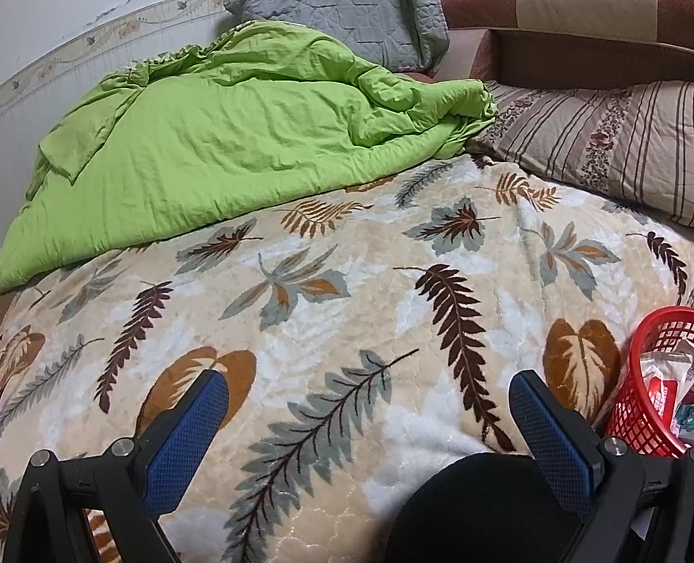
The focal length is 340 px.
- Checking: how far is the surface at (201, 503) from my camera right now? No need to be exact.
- 20cm
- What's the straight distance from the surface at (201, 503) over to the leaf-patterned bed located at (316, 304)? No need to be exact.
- 24cm
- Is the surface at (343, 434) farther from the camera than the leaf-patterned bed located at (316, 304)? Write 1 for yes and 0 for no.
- 0
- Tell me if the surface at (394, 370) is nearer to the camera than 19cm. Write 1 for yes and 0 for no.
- 0
